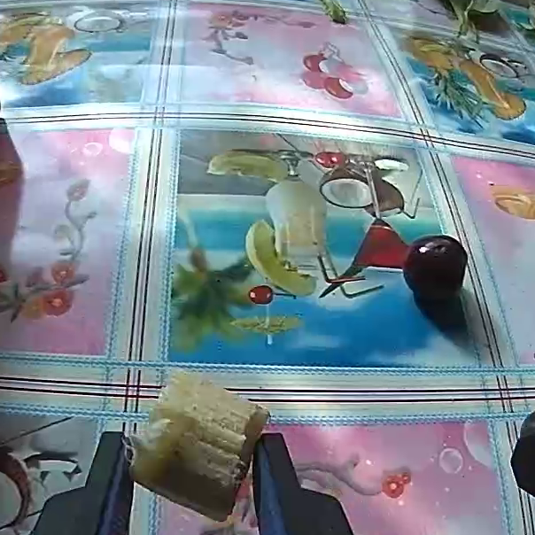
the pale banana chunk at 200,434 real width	0.023 m
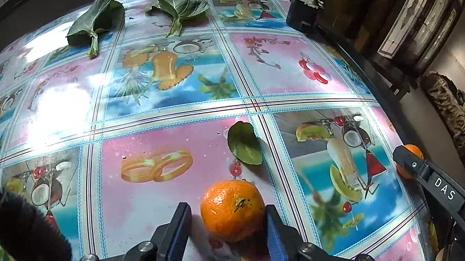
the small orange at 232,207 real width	0.036 m
